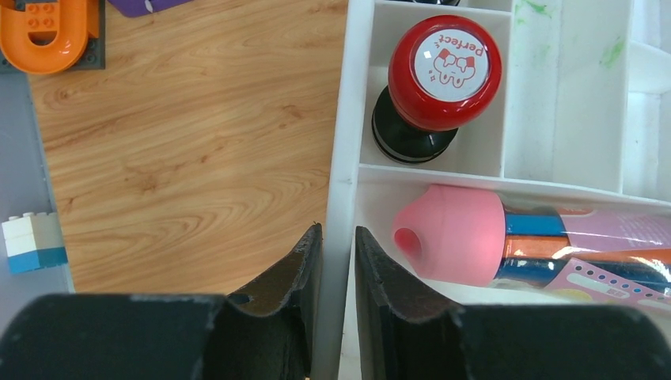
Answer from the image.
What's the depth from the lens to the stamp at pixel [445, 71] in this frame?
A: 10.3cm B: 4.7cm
A: 10.3cm
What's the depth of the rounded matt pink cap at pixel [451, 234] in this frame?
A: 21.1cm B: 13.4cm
B: 13.4cm
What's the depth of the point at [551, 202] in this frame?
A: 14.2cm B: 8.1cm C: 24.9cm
A: 14.2cm
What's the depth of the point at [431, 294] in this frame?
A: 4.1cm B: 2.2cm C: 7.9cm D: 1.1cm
C: 7.9cm
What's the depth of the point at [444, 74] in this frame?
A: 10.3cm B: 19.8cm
A: 10.3cm
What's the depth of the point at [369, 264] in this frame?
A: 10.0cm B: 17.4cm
A: 10.0cm
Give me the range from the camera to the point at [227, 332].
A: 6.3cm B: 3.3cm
B: 3.3cm
